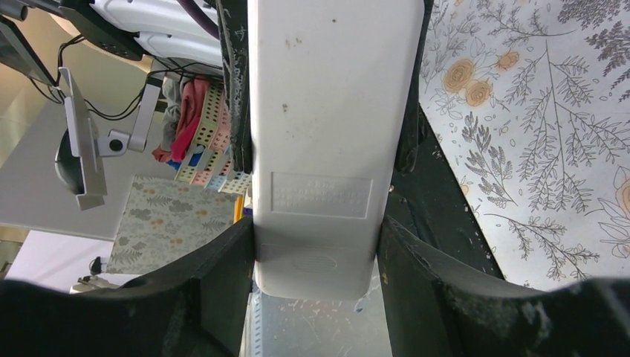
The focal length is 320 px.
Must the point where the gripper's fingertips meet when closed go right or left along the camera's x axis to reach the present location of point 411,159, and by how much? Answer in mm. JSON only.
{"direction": "right", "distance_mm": 35}

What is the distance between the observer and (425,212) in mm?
352

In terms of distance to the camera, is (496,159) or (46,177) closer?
(496,159)

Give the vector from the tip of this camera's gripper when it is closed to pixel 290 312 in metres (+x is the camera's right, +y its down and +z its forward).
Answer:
(-0.044, 0.197, 0.384)

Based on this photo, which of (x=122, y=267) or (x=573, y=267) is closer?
(x=573, y=267)

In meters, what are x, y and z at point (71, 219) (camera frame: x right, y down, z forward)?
(-1.534, 0.234, 1.980)

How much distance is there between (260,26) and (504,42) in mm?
321

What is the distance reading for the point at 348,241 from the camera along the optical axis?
128 millimetres

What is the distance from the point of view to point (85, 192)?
49.5 cm

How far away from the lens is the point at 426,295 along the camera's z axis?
3.06 inches

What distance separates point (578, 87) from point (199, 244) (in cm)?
216.8

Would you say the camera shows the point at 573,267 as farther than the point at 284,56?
Yes

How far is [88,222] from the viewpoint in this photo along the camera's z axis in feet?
6.572

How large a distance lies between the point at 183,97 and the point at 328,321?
1.774 feet

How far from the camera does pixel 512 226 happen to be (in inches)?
10.61

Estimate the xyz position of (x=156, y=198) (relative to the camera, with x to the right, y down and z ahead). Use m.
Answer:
(-1.100, 0.109, 2.177)

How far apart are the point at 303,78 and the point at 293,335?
0.493 metres

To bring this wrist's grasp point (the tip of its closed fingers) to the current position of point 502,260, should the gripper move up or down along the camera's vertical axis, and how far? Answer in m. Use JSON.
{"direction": "down", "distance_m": 0.048}

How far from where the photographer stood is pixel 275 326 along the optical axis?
0.568 metres

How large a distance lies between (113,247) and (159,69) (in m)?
1.670

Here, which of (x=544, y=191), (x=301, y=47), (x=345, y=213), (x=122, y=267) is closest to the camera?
(x=301, y=47)

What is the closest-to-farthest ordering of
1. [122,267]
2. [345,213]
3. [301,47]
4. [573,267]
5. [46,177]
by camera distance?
1. [301,47]
2. [345,213]
3. [573,267]
4. [122,267]
5. [46,177]

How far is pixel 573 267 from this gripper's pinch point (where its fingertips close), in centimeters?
20.3

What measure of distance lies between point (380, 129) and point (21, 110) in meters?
2.700

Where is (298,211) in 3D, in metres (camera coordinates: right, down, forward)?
(-0.008, 0.011, 0.123)

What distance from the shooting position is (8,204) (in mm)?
1904

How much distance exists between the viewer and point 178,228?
83.46 inches
